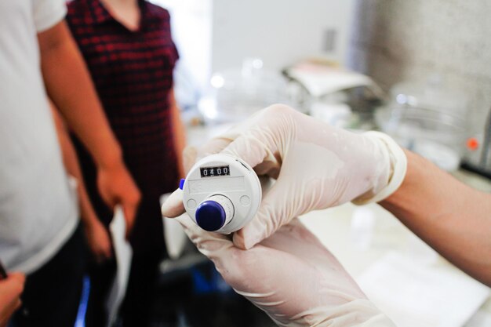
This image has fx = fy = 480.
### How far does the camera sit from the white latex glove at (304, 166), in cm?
38.2 cm, roughly.

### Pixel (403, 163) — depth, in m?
Somewhere near 0.414 m.

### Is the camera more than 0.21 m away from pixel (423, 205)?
Yes

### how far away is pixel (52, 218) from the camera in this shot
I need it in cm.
Roughly 48.6 cm.

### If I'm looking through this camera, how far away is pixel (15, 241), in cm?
Its depth is about 44.1 cm.

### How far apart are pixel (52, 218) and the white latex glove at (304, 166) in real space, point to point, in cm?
26.8 cm

